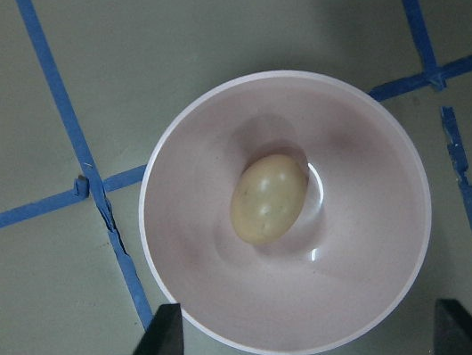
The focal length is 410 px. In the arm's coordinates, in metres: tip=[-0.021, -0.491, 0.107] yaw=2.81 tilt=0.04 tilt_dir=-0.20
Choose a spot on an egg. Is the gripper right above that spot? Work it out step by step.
Egg: pixel (267, 201)
Where the gripper would land: (298, 232)
Offset right in the picture ≈ -0.019 m
Offset up in the picture ≈ 0.027 m
Picture right, in the arm's axes = (cos(yaw), sin(yaw)) = (cos(2.81), sin(2.81)) = (-0.946, 0.326)
Picture up, in the arm's axes = (-sin(yaw), cos(yaw)) = (-0.326, -0.946)
Move = offset right * picture right + offset up * picture up = -0.019 * (-0.946, 0.326) + 0.027 * (-0.326, -0.946) = (0.009, -0.032) m
Goal = tip + move = (-0.021, -0.491) + (0.009, -0.032) = (-0.012, -0.523) m
Distance to move = sqrt(0.009^2 + (-0.032)^2) = 0.033 m
Lined up (within 0.02 m)? 0.033 >= 0.02, so no
